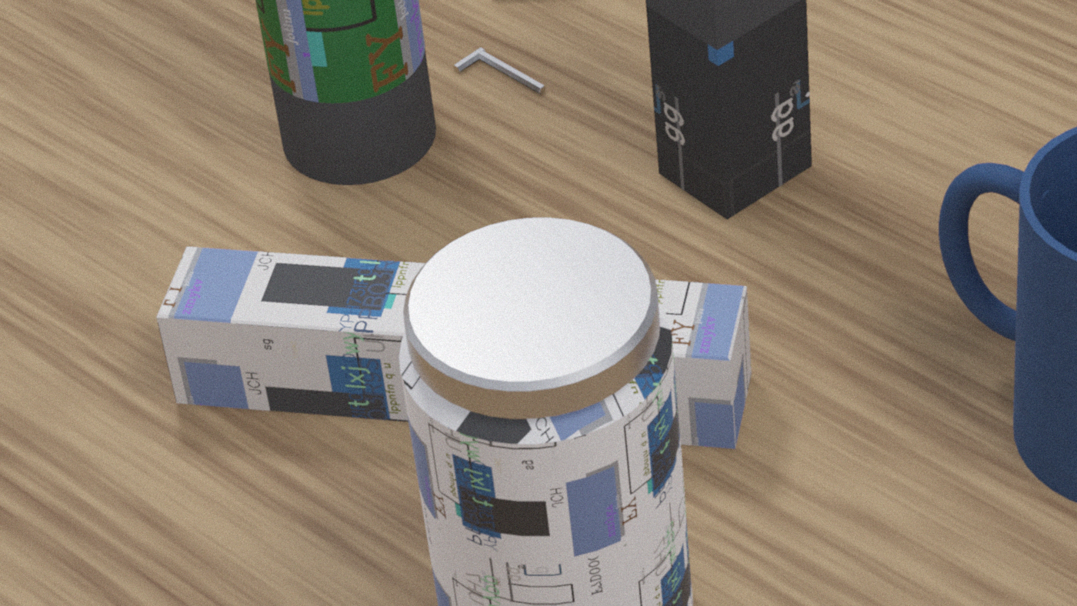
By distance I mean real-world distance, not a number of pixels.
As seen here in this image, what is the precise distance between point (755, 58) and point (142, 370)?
0.246 m

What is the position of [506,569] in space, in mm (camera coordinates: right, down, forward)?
(-10, 79, 895)

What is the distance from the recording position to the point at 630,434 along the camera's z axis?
868 millimetres

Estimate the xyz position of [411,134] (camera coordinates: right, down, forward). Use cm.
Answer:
(-4.8, -6.4, 113.7)

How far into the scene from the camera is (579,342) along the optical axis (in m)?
0.857

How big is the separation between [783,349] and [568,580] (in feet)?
0.617

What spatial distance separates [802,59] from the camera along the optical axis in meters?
1.089

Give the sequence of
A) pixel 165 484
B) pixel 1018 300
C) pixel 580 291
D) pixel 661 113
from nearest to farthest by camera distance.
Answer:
pixel 580 291 → pixel 1018 300 → pixel 165 484 → pixel 661 113

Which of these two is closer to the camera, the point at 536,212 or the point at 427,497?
the point at 427,497

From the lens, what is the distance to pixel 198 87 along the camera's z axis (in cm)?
119.5

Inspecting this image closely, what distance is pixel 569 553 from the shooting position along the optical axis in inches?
34.95

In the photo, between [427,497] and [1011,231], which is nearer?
[427,497]

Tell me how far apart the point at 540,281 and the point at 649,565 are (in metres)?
0.097

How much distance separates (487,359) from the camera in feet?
2.804

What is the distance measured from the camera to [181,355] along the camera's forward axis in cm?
104.2

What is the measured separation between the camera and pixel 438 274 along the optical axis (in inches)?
34.79

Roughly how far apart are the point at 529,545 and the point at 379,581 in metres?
0.116
